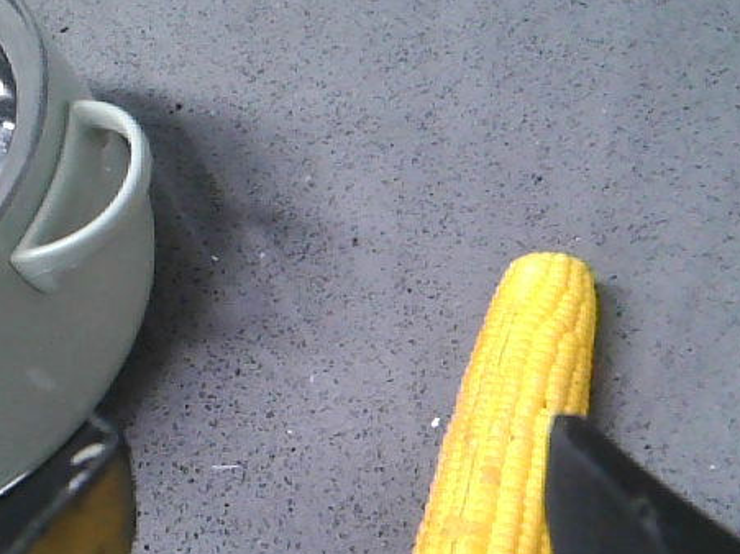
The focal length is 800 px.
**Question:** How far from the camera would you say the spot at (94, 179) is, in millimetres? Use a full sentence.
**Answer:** Measured from the camera, the spot at (94, 179) is 308 mm away.

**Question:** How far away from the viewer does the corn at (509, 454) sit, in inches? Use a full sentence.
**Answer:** Looking through the camera, the corn at (509, 454) is about 11.5 in away.

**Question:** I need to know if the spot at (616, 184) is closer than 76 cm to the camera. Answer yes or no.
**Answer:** yes

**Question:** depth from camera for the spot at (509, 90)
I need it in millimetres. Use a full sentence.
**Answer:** The distance from the camera to the spot at (509, 90) is 444 mm.

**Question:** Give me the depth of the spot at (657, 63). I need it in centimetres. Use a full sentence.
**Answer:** Along the camera's viewing axis, the spot at (657, 63) is 44.0 cm out.

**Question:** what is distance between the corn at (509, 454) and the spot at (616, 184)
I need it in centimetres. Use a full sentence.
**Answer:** Measured in 3D, the distance from the corn at (509, 454) to the spot at (616, 184) is 17.2 cm.

